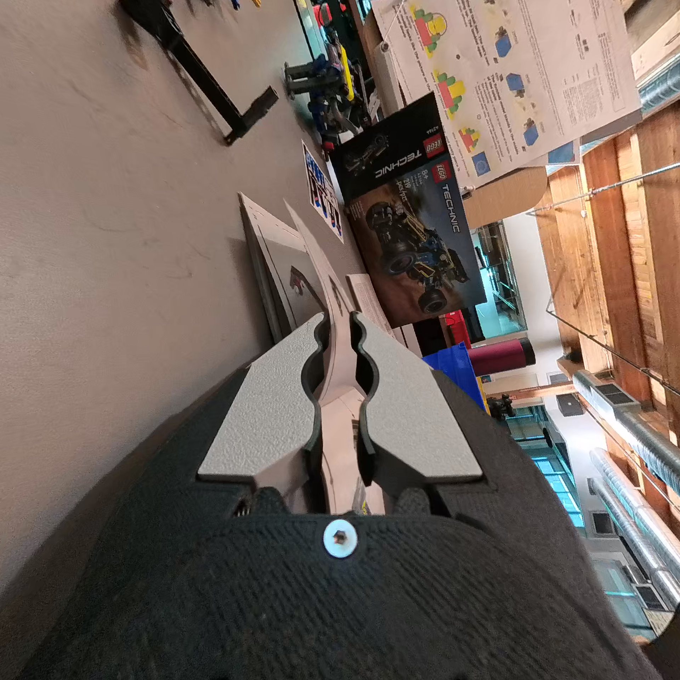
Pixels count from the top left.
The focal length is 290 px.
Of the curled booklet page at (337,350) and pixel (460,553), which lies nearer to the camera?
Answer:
Pixel (460,553)
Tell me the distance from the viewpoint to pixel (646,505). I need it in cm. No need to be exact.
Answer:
472 centimeters
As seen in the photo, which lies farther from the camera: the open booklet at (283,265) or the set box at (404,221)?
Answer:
The set box
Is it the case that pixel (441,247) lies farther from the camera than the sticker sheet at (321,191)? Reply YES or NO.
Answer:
YES
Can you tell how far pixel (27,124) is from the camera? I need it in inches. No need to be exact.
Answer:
3 inches
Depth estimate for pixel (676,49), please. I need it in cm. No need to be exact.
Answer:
224 centimeters
